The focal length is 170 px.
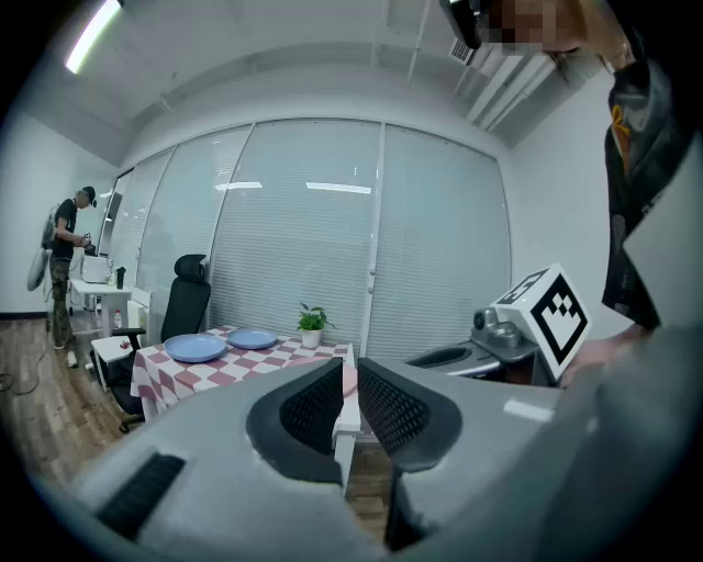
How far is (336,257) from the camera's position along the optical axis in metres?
0.976

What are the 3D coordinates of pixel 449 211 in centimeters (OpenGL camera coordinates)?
(67.6, 46.4, -100.2)

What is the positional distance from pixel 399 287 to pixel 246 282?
0.954 m

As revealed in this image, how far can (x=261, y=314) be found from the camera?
0.948 m

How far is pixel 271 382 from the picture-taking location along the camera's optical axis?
0.226 feet

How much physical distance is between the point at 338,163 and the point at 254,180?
24.39 inches

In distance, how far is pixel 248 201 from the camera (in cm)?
98.3

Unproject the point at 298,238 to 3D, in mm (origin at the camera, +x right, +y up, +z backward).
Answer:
(-329, 244, -977)

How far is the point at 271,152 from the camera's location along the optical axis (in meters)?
1.007

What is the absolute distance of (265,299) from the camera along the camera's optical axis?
0.954 m

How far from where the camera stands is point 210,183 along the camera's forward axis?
96.3 cm

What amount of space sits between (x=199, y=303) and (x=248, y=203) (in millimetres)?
721

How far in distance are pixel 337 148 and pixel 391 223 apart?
0.691m

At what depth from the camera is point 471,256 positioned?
38.85 inches
